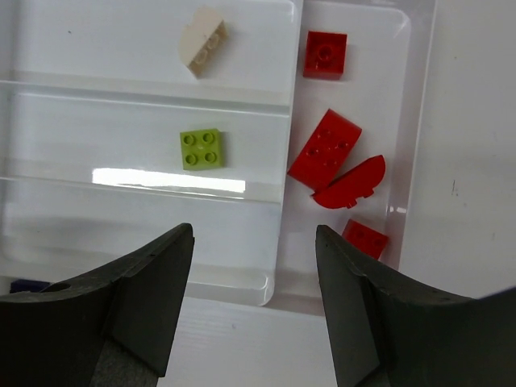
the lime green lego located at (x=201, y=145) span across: 1.3 in
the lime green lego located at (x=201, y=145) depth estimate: 10.3 in
